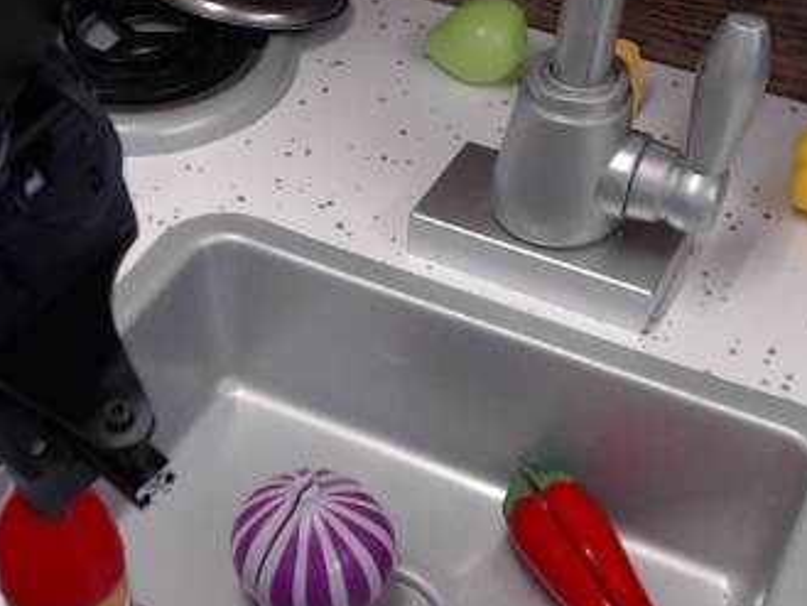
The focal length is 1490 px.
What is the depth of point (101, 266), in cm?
30.1
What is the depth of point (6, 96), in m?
0.25
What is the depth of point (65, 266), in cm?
29.6
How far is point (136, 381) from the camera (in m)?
0.29
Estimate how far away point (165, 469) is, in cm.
29.8
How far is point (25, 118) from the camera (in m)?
0.27
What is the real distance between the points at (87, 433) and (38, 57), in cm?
7.0
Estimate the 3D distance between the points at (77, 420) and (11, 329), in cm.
2.6
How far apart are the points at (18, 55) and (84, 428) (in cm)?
7.1
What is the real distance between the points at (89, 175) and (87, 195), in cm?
0.5
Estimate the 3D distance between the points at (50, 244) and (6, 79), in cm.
4.6
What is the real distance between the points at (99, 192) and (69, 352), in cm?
3.2
